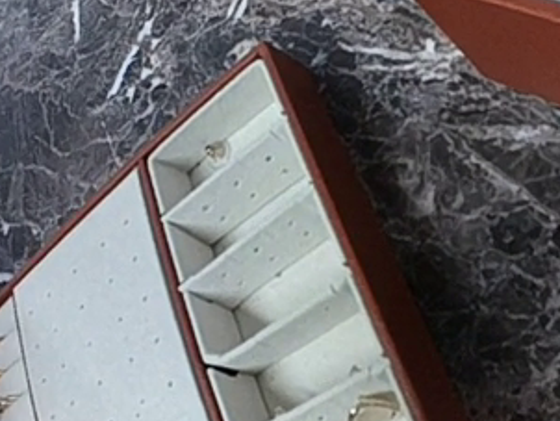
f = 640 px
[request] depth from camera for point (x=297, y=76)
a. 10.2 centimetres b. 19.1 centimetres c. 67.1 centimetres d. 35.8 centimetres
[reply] b.
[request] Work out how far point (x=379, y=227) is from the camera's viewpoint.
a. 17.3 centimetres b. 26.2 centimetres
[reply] a.
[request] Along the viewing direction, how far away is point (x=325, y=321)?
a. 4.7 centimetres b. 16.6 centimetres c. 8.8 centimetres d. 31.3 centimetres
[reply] b.
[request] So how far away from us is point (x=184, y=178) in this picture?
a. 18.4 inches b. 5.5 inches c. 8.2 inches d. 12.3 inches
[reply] c.
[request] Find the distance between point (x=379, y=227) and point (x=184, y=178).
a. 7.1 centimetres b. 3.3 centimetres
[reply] a.
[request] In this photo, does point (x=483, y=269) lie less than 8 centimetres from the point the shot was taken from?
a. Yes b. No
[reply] b.
